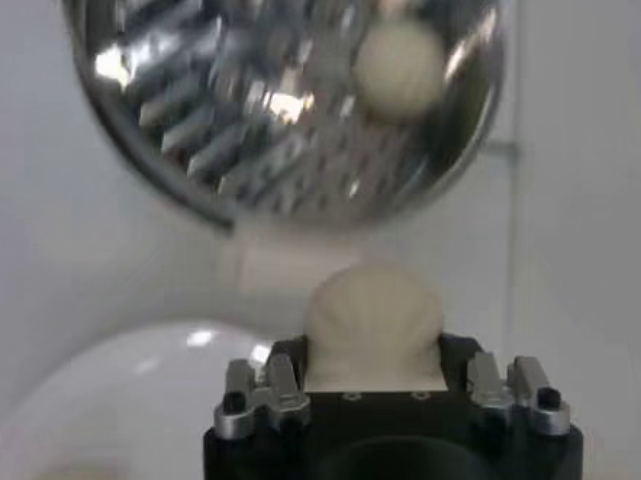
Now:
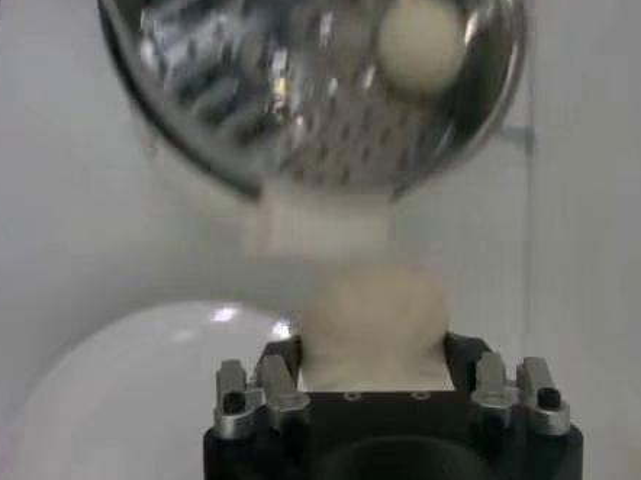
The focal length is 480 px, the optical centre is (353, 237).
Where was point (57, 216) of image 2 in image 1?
[39, 238]
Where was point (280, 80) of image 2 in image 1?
[257, 110]
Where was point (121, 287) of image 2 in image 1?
[104, 307]
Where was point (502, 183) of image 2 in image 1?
[487, 195]
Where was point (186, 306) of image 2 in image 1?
[170, 325]
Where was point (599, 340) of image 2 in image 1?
[579, 353]
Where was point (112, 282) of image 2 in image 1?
[96, 302]
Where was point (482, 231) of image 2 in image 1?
[466, 243]
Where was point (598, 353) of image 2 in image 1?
[577, 366]
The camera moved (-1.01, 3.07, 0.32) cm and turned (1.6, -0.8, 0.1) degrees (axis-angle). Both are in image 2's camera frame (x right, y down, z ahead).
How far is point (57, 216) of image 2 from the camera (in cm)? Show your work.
Match in image 1: (39, 238)
Lens distortion: small
Without the rotation = (39, 238) rotated by (-1.6, 0.8, -0.1) degrees = (48, 252)
Shift in y = 252 - 216 = 36 px
Pixels from centre = 252 - 237 = 15 px
Depth = (focal length · move down - pixels from centre · move ahead) / shift = (480 · 3.07 - 15 · 0.32) / 36 = (1473.6 - 4.8) / 36 = 1468.8 / 36 = 40.8 cm
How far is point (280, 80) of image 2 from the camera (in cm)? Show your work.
Match in image 1: (257, 110)
Lens distortion: small
Without the rotation = (257, 110) rotated by (-1.6, 0.8, -0.1) degrees = (264, 125)
Shift in y = 125 - 80 = 45 px
Pixels from centre = 125 - 237 = -112 px
Depth = (focal length · move down - pixels from centre · move ahead) / shift = (480 · 3.07 - (-112) · 0.32) / 45 = (1473.6 - (-35.84)) / 45 = 1509.44 / 45 = 33.5 cm
